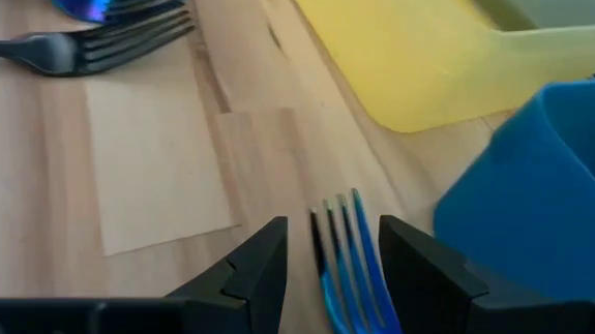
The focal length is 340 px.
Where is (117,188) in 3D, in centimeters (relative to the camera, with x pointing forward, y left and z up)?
(11.5, 6.1, -0.7)

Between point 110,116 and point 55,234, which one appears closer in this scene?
point 55,234

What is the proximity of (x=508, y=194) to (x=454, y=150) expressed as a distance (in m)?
0.07

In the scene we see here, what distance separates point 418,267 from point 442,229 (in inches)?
2.56

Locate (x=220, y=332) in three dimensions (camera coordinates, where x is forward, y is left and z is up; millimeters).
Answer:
(44, 10, -22)

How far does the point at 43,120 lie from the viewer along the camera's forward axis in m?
0.12

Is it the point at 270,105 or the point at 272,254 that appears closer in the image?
the point at 272,254

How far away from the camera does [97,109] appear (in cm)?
12.9

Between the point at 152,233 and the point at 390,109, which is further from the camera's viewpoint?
the point at 390,109

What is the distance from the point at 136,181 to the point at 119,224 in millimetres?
16

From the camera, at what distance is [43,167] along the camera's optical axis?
0.369 ft

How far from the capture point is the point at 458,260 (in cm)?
7.4

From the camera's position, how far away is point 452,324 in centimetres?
6.4

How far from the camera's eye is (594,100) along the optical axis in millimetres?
124

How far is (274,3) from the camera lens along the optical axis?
19.6cm

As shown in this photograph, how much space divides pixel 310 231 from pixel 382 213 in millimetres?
33

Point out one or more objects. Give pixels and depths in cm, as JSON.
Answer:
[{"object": "blue fork", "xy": [340, 261], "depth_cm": 12.2}]

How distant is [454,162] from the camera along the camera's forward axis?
0.548 ft
